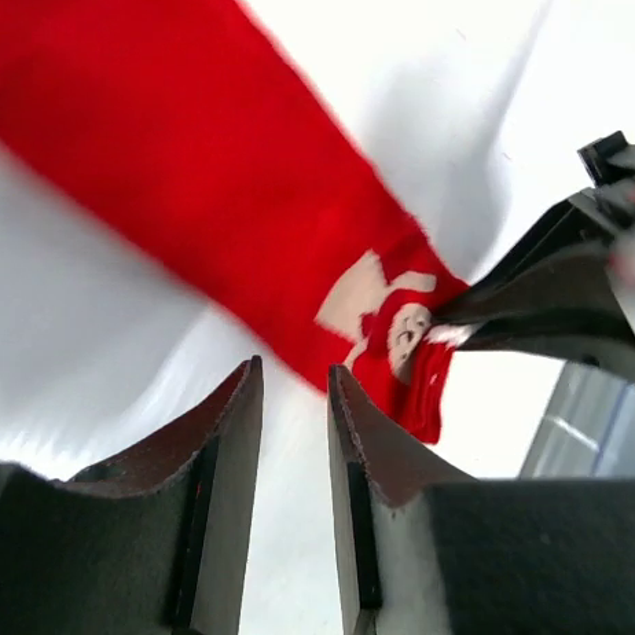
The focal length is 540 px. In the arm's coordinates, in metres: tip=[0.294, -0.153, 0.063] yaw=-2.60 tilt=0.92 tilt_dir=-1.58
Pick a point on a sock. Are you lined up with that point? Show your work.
Sock: at (135, 90)
Spot straight below the gripper: (212, 340)
Offset right in the picture ~ -0.026 m
Offset up in the picture ~ 0.082 m
Picture right, in the arm's axes = (cos(yaw), sin(yaw)) = (cos(-2.60), sin(-2.60)) = (-0.857, -0.516)
Picture up, in the arm's axes = (-sin(yaw), cos(yaw)) = (0.516, -0.857)
Move = offset right * picture right + offset up * picture up = -0.026 * (-0.857, -0.516) + 0.082 * (0.516, -0.857) = (0.065, -0.057) m
New position = tip + move = (0.294, -0.153) + (0.065, -0.057) = (0.359, -0.210) m
Distance to move = sqrt(0.065**2 + (-0.057)**2) = 0.086 m
Lined up (within 0.02 m)? 0.086 >= 0.02, so no
